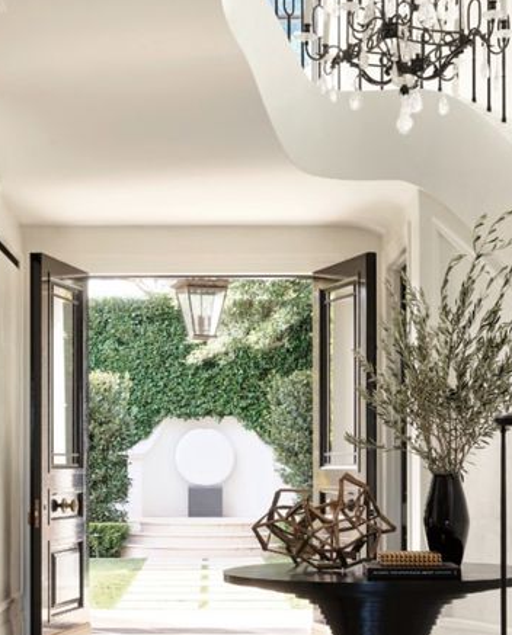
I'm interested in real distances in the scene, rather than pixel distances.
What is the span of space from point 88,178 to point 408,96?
3.55 metres

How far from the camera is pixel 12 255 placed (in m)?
9.18

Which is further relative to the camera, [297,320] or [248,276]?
[297,320]

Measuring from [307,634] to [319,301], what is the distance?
93.0 inches

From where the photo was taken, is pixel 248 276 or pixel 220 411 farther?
pixel 220 411

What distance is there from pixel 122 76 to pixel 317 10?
5.68ft

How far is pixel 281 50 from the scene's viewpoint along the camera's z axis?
279 inches

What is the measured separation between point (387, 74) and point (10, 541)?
479 centimetres

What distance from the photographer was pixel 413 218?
826cm

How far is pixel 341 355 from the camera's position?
9.76 metres

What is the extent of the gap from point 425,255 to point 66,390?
284 cm

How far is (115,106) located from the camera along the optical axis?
7147mm

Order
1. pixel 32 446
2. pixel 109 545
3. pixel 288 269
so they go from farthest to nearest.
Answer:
pixel 109 545, pixel 288 269, pixel 32 446

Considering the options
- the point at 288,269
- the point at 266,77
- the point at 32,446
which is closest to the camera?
the point at 266,77

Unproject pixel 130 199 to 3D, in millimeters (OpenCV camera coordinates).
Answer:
(-844, -787, 9252)

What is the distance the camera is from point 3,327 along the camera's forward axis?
28.5ft

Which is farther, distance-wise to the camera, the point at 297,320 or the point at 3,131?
the point at 297,320

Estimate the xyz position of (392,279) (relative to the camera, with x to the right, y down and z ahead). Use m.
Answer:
(0.93, -0.26, 9.47)

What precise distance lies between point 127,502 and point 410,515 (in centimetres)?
1049

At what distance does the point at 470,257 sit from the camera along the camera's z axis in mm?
7726

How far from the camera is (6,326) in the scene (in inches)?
347

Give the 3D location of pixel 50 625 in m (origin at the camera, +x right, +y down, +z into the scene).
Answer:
(-1.27, 1.90, 8.39)

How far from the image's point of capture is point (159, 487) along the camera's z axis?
1918 centimetres
